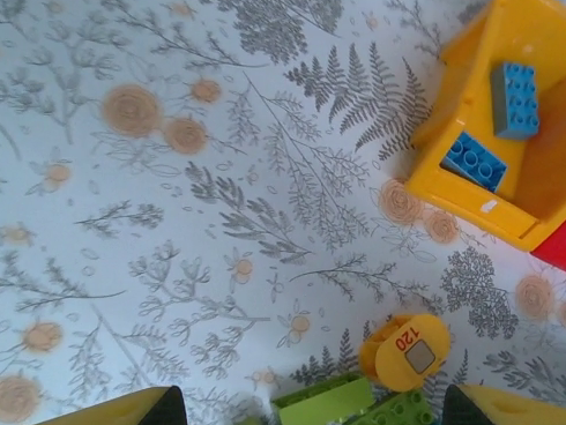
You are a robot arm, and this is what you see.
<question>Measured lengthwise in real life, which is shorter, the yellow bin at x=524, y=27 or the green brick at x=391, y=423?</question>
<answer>The green brick</answer>
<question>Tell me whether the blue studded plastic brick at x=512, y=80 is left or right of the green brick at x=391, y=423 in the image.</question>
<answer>Right</answer>
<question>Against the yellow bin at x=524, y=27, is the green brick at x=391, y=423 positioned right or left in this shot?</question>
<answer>Left</answer>
